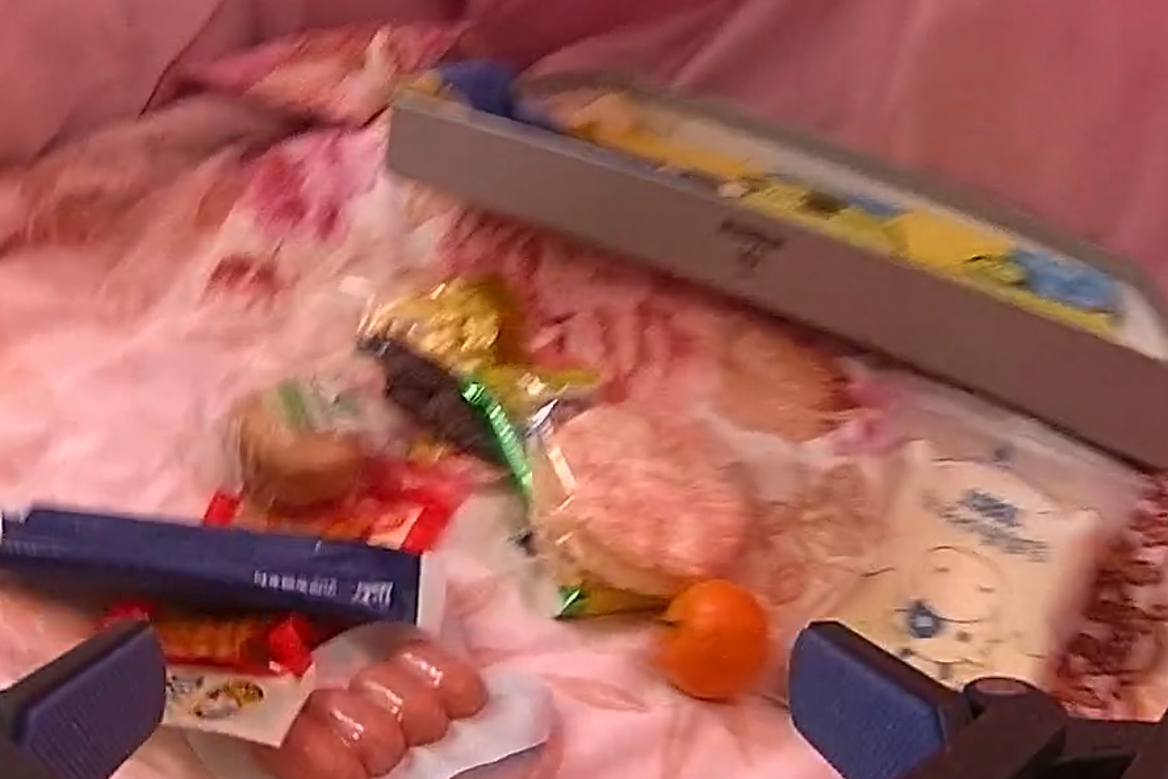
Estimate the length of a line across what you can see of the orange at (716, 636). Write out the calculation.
True size ≈ 3.6 cm
Opposite edges: (701, 700), (731, 580)
Size in pixels = √((731 - 701)² + (700 - 580)²) = 124 px
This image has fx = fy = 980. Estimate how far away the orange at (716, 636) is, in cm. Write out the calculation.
Depth = focal length × true size / size in pixels = 980 × 3.6 / 124 = 28.5 cm
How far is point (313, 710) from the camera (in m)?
0.237
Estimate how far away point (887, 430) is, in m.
0.324
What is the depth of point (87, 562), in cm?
26.5
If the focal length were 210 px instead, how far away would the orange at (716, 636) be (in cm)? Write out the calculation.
Depth = focal length × true size / size in pixels = 210 × 3.6 / 124 = 6.1 cm
